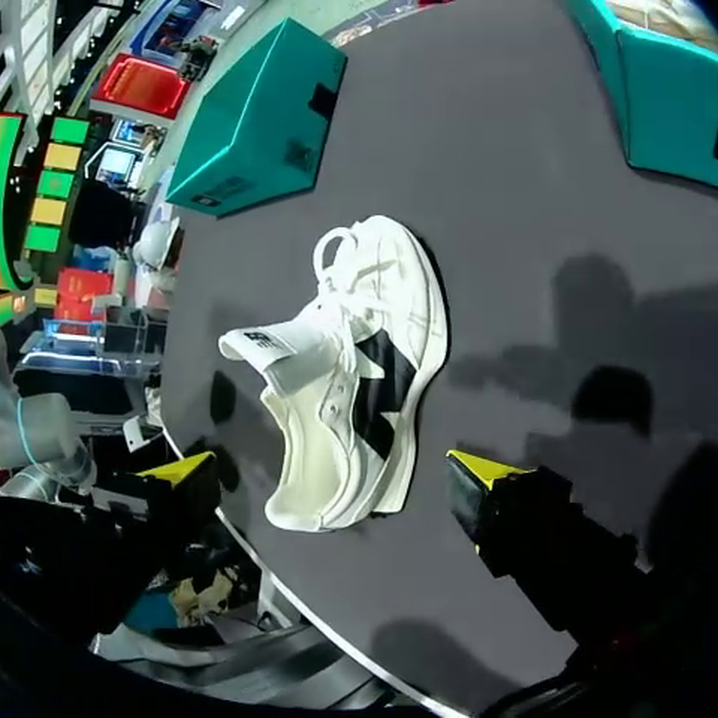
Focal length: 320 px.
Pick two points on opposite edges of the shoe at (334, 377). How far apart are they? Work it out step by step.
Real size ≈ 16.1 cm
Opposite edges: (260, 399), (448, 346)
Apparent size = sqrt((448 - 260)^2 + (399 - 346)^2) = 195 px
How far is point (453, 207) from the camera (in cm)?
26.6
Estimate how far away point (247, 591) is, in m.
1.427
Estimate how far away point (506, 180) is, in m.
0.226
